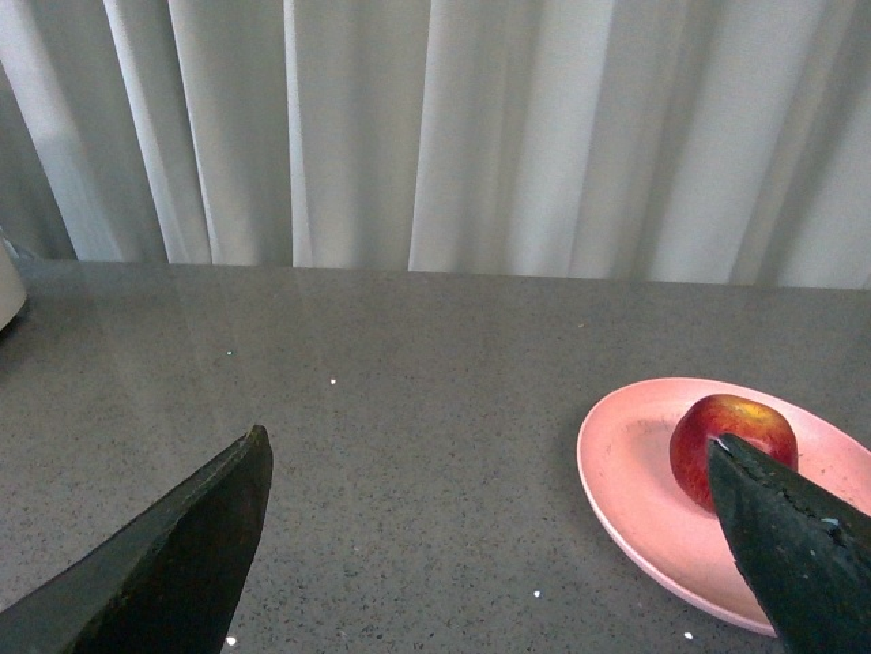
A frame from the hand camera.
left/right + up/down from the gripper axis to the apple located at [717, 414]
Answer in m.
right by 0.181 m and down by 0.157 m

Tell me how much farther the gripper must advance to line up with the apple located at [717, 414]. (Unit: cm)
20.8 cm

